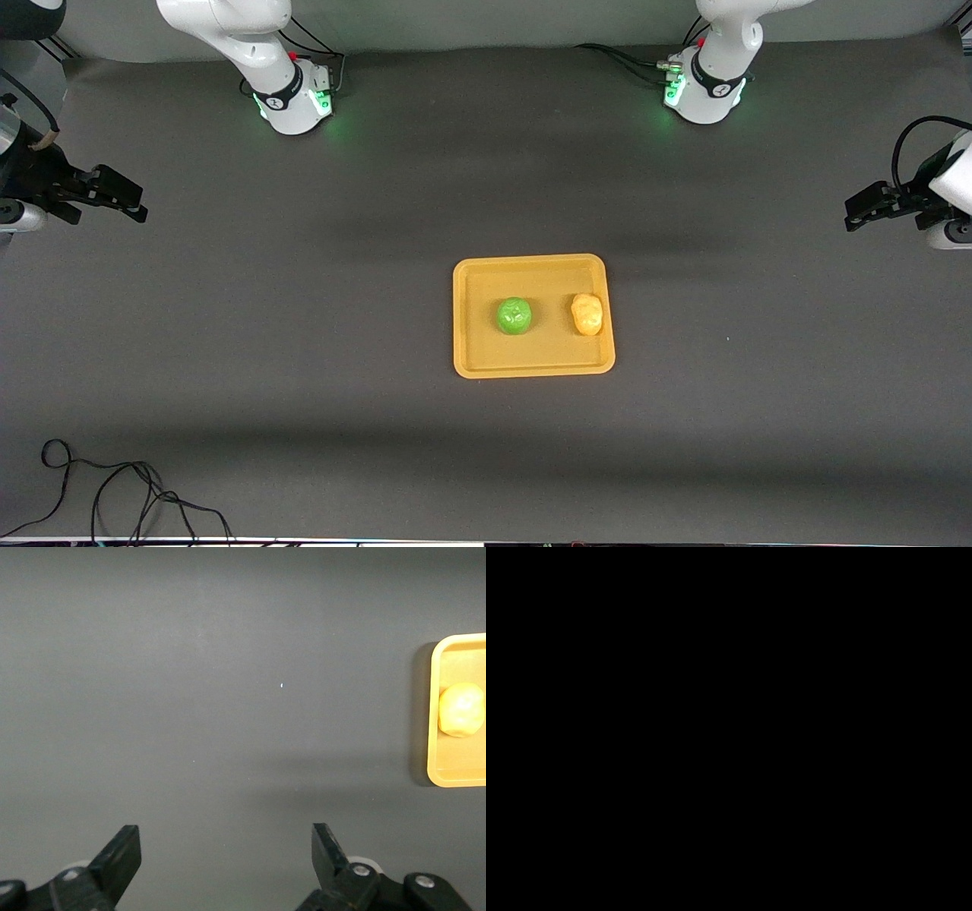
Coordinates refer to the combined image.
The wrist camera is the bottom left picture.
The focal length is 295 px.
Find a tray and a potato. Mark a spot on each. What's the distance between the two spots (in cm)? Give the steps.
Tray: pixel (448, 775), depth: about 53.2 cm
Potato: pixel (461, 710), depth: about 47.4 cm
Offset across the image: about 11.5 cm
Depth offset = 53.2 - 47.4 = 5.8 cm
Distance = sqrt(offset across the image^2 + depth offset^2) = sqrt(11.5^2 + 5.8^2) = 12.9 cm
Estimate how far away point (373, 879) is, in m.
0.100
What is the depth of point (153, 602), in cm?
52.1
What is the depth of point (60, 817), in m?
0.598
